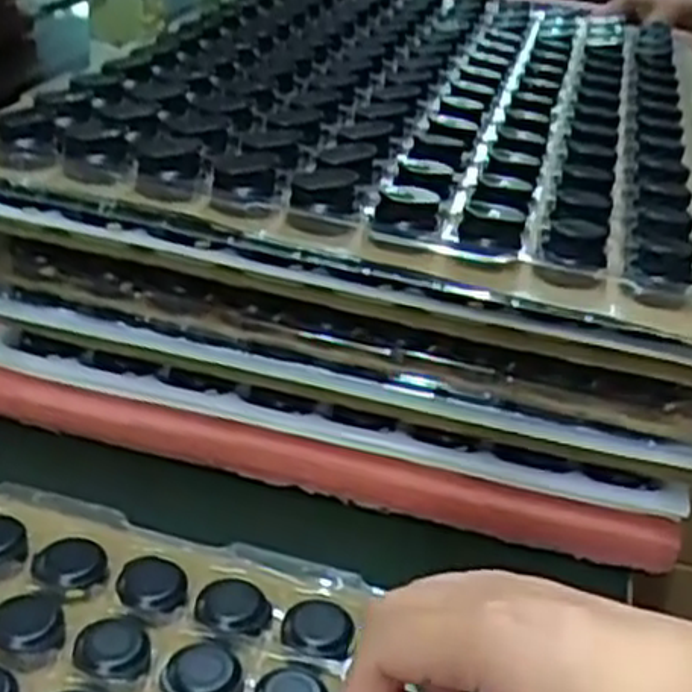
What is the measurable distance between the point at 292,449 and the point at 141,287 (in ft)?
0.349

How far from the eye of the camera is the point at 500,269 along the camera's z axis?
0.421 meters

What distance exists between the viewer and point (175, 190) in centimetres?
44.2

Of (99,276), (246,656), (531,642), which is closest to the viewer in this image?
(531,642)

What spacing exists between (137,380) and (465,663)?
0.820ft

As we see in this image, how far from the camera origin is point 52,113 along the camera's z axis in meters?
0.477

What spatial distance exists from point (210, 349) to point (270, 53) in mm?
259

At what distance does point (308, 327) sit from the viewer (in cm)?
46.1

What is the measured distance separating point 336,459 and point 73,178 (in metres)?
0.180

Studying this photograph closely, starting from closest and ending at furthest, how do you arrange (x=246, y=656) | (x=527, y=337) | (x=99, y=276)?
(x=246, y=656), (x=527, y=337), (x=99, y=276)

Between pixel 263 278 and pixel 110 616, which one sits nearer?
pixel 110 616

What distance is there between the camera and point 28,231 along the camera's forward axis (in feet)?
1.524

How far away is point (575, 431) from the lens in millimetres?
444

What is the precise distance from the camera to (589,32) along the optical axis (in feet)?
2.557

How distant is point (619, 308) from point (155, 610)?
0.737 feet

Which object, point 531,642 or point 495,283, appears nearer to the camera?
point 531,642

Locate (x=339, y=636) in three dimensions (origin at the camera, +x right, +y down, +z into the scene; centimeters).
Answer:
(-0.3, 11.8, 40.2)

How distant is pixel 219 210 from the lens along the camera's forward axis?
1.429 ft

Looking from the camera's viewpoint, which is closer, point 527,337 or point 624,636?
point 624,636

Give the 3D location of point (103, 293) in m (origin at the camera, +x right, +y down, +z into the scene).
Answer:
(-0.115, -0.025, 0.472)

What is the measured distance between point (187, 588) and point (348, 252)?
158 millimetres

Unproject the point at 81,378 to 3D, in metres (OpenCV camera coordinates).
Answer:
(-0.133, 0.016, 0.500)

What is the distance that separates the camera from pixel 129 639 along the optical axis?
15.20 inches
